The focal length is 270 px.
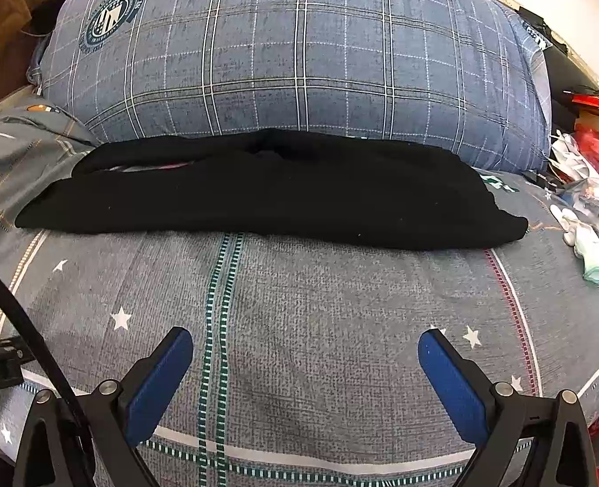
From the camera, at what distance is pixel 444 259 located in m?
0.205

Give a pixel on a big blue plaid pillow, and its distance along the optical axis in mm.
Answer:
(301,47), 373 mm

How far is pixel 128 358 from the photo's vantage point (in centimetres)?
13.1

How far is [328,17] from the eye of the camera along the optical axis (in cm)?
35.1

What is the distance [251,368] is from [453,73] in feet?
1.875

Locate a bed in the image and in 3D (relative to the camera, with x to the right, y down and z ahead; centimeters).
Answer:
(309, 343), at (0.6, 5.8, 15.1)

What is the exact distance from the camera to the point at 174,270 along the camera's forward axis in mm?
178

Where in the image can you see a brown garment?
[3,20]

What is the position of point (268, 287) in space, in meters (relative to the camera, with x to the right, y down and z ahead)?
(-0.020, 0.029, 0.176)

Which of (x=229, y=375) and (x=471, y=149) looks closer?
(x=229, y=375)

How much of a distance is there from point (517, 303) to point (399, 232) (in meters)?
0.129

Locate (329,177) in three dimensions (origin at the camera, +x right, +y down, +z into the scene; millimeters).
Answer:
(28, -62, 250)

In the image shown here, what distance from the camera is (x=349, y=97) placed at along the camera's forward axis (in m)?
0.415

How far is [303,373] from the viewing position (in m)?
0.139

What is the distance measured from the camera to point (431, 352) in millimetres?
91

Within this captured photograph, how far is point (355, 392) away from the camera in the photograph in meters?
0.132

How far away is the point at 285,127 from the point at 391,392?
428 mm

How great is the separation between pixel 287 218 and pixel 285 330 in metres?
0.087

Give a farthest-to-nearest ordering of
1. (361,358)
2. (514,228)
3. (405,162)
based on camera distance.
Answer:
1. (405,162)
2. (514,228)
3. (361,358)

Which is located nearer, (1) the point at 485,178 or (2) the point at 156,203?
(2) the point at 156,203
